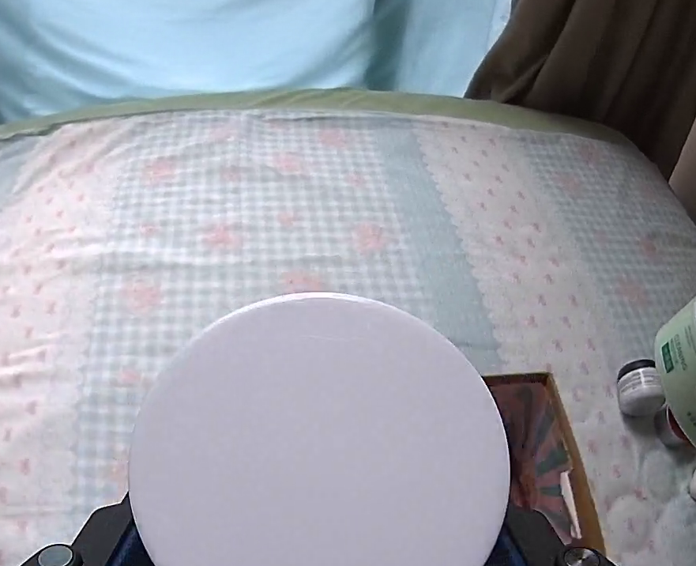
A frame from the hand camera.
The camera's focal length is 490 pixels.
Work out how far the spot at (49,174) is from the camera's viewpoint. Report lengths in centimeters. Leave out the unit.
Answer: 59.6
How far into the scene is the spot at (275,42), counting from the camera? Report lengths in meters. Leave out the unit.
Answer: 0.912
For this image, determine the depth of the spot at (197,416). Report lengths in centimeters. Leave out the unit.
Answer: 8.0
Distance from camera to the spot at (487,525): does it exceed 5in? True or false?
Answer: false
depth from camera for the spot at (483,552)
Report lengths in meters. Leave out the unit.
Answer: 0.070
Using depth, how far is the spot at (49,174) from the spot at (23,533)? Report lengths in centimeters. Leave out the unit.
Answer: 49.4
